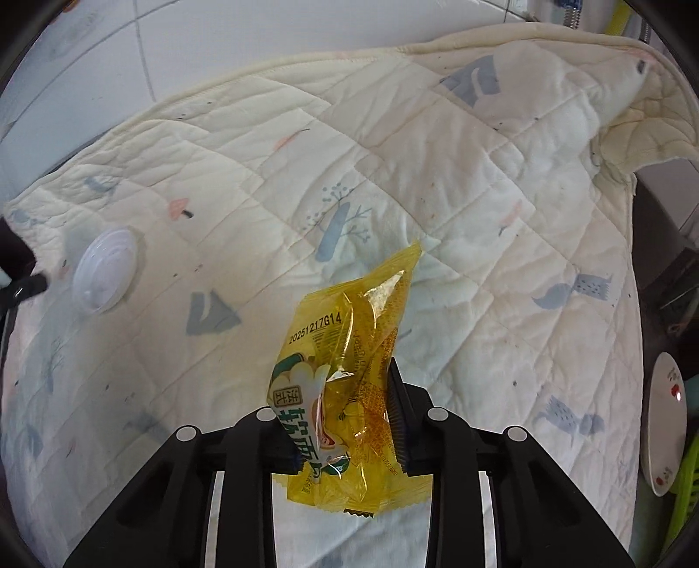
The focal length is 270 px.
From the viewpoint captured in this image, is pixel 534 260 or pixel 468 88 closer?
pixel 468 88

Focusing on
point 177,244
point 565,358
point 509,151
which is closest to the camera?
point 509,151

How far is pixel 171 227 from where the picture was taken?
20.2 centimetres

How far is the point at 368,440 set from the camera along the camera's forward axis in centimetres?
9.4

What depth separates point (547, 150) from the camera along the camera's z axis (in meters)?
0.107

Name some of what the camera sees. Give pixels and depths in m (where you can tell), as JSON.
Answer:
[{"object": "lid", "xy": [104, 276]}, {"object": "yellow snack wrapper", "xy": [350, 385], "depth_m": 0.095}, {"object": "green basket", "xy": [686, 503]}, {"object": "quilted cream blanket", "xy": [437, 175], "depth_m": 0.145}, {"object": "white plate", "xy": [666, 428]}]

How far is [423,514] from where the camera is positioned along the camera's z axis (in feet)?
0.385

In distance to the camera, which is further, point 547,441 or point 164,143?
point 164,143

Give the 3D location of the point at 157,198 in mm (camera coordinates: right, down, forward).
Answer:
(-183, -95, 197)

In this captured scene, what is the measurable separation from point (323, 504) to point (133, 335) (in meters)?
0.188

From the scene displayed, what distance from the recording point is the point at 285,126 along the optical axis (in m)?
0.176

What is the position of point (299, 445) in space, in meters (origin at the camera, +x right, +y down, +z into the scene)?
(-0.015, 0.046, 0.074)

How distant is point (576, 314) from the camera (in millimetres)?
162

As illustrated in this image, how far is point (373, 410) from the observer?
0.096 meters

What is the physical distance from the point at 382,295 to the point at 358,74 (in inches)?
6.77

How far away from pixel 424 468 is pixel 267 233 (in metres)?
0.188

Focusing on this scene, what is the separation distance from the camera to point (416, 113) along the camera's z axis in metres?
0.144

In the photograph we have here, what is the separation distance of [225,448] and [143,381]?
0.465 feet
